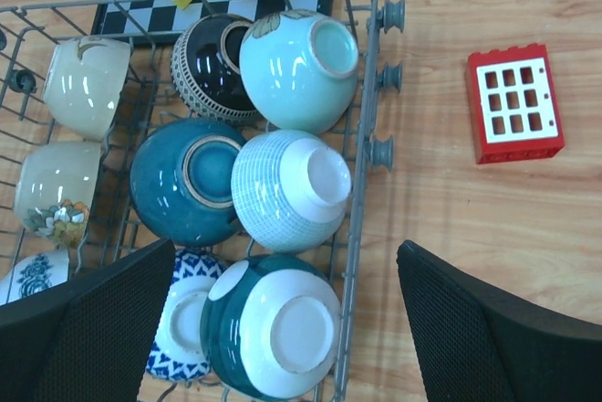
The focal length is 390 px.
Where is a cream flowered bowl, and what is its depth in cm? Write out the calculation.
Location: (60, 168)
Opposite edges: (44, 238), (66, 141)
Size in pixels = sqrt((66 - 44)**2 + (238 - 141)**2) = 99 px
Actual size ~ 9.5 cm
Distance = focal length * actual size / size in pixels = 390 * 9.5 / 99 = 37.4 cm
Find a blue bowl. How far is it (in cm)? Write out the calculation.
Location: (186, 154)
Opposite edges: (182, 245), (189, 118)
Size in pixels = sqrt((189 - 182)**2 + (245 - 118)**2) = 127 px
Actual size ~ 11.0 cm
Distance = focal length * actual size / size in pixels = 390 * 11.0 / 127 = 33.8 cm
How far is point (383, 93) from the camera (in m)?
0.403
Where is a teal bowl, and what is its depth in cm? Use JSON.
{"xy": [270, 325], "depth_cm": 26.9}
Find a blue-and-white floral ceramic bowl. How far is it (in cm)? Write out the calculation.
Location: (179, 363)
Opposite edges: (174, 381), (208, 253)
Size in pixels = sqrt((208 - 174)**2 + (381 - 253)**2) = 132 px
Actual size ~ 10.6 cm
Distance = focal length * actual size / size in pixels = 390 * 10.6 / 132 = 31.3 cm
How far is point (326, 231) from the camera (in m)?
0.326
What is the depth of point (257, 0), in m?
0.447
